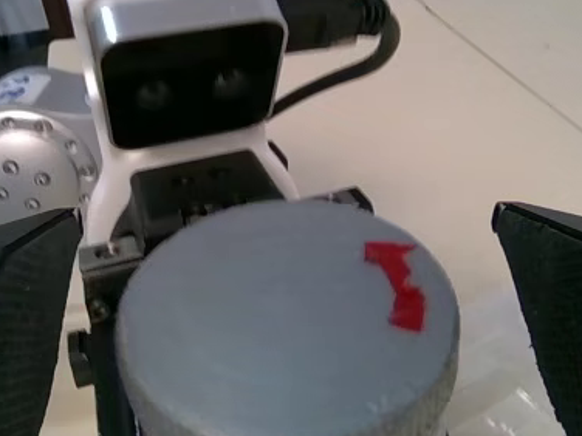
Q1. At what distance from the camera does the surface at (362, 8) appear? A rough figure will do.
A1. Approx. 15 centimetres.

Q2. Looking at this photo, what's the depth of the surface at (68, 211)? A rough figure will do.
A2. Approx. 9 centimetres.

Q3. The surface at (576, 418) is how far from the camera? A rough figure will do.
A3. Approx. 8 centimetres.

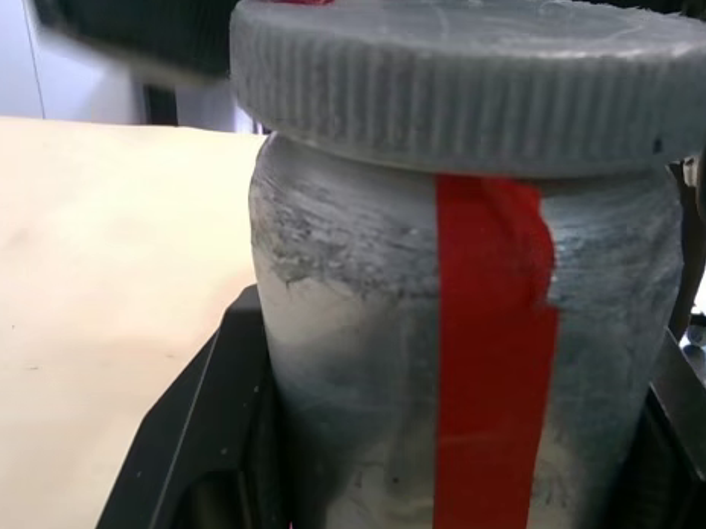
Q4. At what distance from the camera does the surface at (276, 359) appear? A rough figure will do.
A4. Approx. 7 centimetres.

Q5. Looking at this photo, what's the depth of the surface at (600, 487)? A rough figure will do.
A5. Approx. 6 centimetres.

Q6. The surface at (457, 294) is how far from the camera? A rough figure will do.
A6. Approx. 5 centimetres.

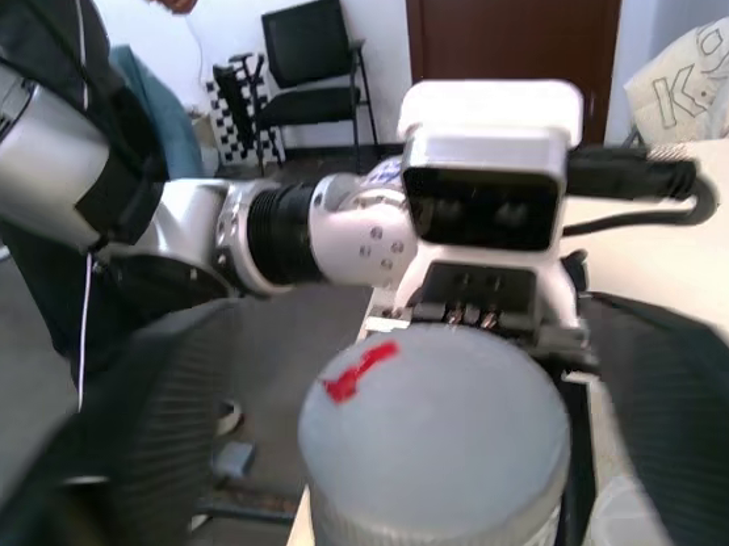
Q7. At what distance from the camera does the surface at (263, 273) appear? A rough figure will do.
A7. Approx. 29 centimetres.

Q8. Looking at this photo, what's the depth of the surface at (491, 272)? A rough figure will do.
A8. Approx. 16 centimetres.

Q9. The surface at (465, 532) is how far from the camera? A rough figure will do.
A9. Approx. 7 centimetres.

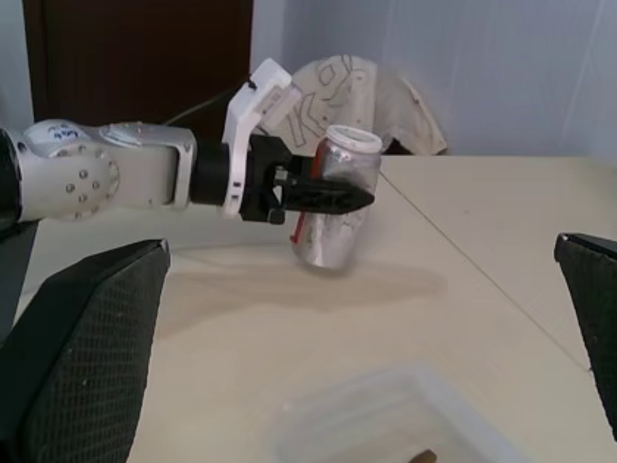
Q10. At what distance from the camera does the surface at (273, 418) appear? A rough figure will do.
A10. Approx. 35 centimetres.

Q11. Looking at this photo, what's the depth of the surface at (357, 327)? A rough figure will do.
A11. Approx. 45 centimetres.

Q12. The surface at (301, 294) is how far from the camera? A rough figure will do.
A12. Approx. 48 centimetres.

